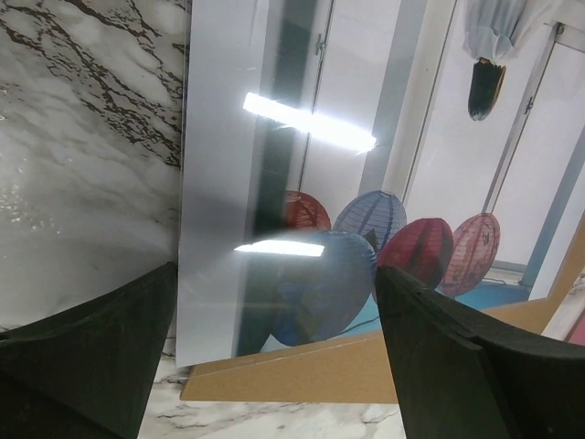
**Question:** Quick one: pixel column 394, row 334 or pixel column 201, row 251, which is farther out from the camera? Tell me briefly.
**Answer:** Probably pixel column 201, row 251.

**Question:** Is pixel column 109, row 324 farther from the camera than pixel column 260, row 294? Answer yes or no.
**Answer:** no

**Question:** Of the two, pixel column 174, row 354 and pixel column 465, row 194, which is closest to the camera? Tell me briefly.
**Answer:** The closer one is pixel column 174, row 354.

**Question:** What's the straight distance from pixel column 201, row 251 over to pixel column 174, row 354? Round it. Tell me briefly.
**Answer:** Somewhere around 5 centimetres.

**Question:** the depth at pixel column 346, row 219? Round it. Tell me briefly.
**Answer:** The depth is 18 centimetres.

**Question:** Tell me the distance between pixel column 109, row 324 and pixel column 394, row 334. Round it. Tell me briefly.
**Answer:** Best guess: 9 centimetres.

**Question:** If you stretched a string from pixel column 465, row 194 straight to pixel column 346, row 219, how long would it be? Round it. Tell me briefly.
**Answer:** Around 8 centimetres.

